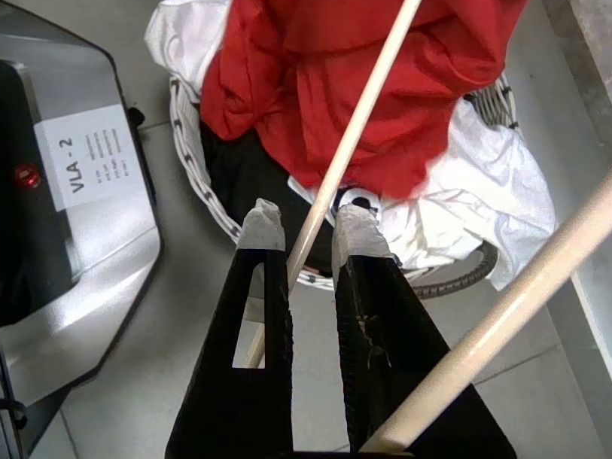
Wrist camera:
The distance between the lens and the laundry basket seen at (193, 165) is 47 centimetres.
Measured point to point, the laundry basket seen at (193, 165) and the surface at (414, 242) are 22 centimetres apart.
Going straight from the surface at (58, 202) to the white cloth seen at (491, 172) covers 45 centimetres.
The surface at (108, 165) is at a depth of 52 centimetres.
The white cloth seen at (491, 172) appears at a camera distance of 50 centimetres.
